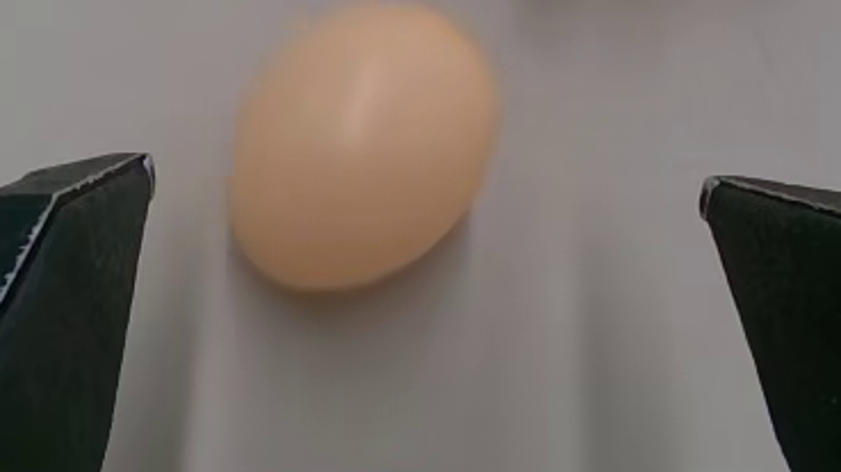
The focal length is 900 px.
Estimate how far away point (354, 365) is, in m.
0.140
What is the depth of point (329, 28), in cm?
13.4
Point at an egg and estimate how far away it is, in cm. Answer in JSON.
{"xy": [368, 126], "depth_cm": 12.4}
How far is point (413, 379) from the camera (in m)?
0.142
